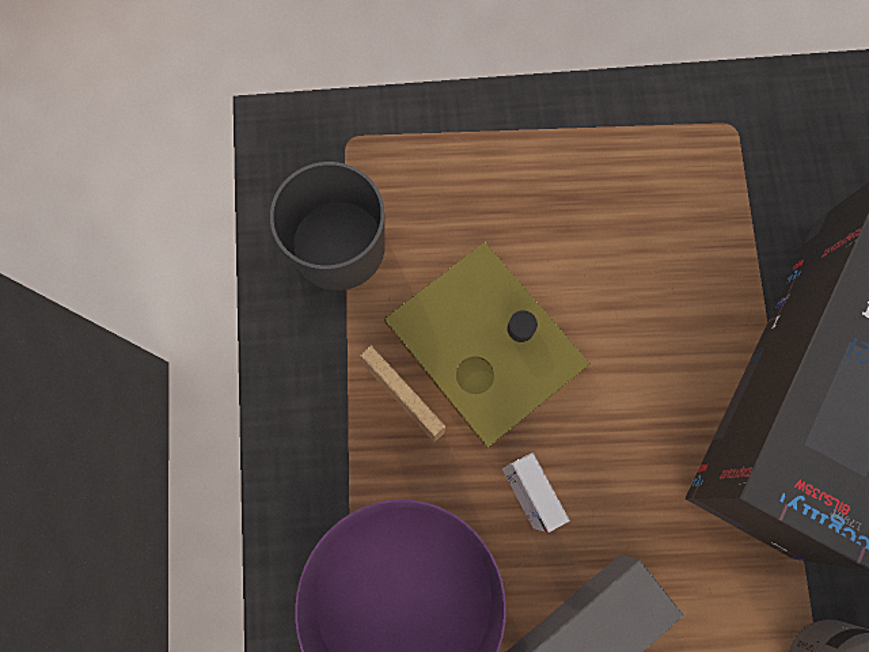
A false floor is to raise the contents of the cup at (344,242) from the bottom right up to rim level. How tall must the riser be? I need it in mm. about 48mm
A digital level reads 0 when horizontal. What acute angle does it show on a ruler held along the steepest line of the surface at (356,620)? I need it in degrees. about 0 degrees
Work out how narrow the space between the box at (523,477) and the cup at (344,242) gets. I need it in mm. about 142mm
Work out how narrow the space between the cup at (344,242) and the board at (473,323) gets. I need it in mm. about 28mm
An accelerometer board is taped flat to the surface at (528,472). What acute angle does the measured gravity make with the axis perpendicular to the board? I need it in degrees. about 0 degrees
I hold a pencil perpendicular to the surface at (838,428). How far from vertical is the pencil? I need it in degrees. about 0 degrees
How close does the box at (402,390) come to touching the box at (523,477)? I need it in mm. about 41mm
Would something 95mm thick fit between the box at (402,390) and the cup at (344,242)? nope
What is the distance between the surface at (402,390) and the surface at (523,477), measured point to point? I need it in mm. about 81mm
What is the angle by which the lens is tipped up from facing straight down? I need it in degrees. about 14 degrees
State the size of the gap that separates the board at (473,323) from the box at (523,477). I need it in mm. about 15mm
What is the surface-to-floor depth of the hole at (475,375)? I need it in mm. about 5mm
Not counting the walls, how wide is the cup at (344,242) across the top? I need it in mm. about 62mm
